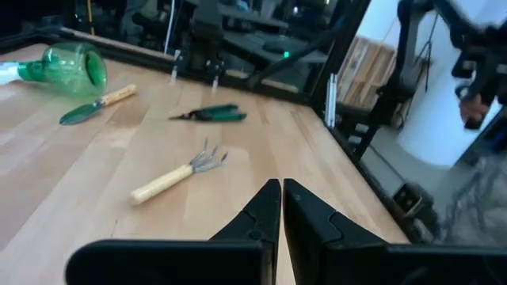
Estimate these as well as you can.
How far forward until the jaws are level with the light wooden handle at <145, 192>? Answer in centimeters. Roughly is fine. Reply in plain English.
Projected onto the approach axis, the distance from the fingertips to the light wooden handle at <145, 192> comes to 15 centimeters.
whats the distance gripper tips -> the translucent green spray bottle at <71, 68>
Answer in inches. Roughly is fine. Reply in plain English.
The translucent green spray bottle at <71, 68> sits 18 inches from the gripper's fingertips.
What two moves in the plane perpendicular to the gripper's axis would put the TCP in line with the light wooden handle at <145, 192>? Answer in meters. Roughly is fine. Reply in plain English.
To line the gripper up with the light wooden handle at <145, 192> in its own frame, it should move 0.13 meters left and 0.09 meters down.
